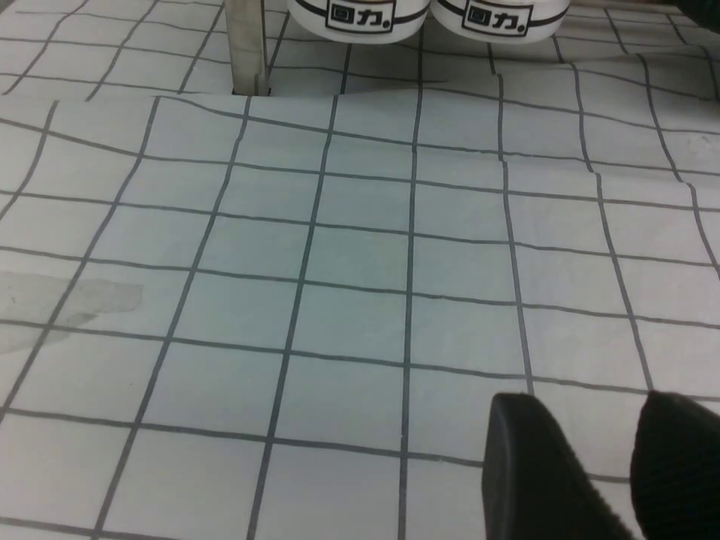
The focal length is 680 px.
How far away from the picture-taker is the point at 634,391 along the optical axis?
27.8 centimetres

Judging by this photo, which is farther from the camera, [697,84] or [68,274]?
[697,84]

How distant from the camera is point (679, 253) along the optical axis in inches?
13.53

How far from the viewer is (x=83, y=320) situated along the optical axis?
0.921 ft

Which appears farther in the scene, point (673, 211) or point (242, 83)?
point (242, 83)

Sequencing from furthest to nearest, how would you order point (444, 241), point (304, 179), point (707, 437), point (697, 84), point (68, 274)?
point (697, 84) > point (304, 179) > point (444, 241) > point (68, 274) > point (707, 437)

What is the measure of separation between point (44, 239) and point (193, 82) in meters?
0.172

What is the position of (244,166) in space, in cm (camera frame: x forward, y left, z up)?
(36.9, 6.3, 5.7)

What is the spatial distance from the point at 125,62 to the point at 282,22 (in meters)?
0.120

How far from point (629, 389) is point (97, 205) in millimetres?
260

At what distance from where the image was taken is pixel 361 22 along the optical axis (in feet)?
1.228

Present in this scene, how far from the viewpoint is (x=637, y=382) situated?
0.281m

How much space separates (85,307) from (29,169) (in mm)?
111

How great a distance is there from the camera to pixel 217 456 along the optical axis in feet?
0.787

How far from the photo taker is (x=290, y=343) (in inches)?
11.06

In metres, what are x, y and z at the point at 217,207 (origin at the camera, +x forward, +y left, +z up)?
(0.343, 0.073, 0.032)

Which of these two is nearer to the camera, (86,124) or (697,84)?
(86,124)

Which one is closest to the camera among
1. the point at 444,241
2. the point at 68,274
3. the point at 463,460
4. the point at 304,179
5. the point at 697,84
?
the point at 463,460

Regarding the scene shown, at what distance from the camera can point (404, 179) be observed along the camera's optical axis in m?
0.372

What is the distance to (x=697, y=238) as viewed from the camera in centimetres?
35.4

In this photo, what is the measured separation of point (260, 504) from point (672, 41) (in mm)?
478

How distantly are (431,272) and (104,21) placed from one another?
332 millimetres

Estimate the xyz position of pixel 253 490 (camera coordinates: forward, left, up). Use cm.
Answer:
(23.1, 3.7, -7.6)
